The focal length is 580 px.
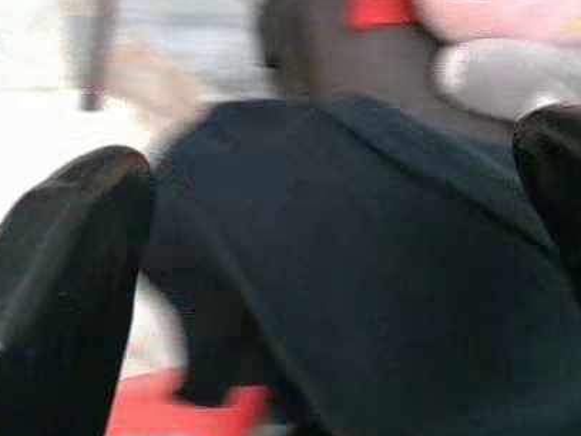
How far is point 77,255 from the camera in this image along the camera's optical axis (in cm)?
6.7

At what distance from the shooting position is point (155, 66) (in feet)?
2.969

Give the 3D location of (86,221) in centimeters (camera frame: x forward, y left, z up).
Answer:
(7.0, 2.5, 0.0)

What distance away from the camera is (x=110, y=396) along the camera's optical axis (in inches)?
3.21

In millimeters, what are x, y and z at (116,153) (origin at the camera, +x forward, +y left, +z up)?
(89, 27, 10)

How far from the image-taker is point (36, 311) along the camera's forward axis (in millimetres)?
61

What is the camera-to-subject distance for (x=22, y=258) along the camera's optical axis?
64mm

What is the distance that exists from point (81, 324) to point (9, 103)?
2.772 ft

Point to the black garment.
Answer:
(400, 278)

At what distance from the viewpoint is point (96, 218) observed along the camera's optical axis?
0.072 m

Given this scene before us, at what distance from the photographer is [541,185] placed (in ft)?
0.317

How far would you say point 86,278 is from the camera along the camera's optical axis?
70mm

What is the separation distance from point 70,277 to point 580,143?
7.3 cm
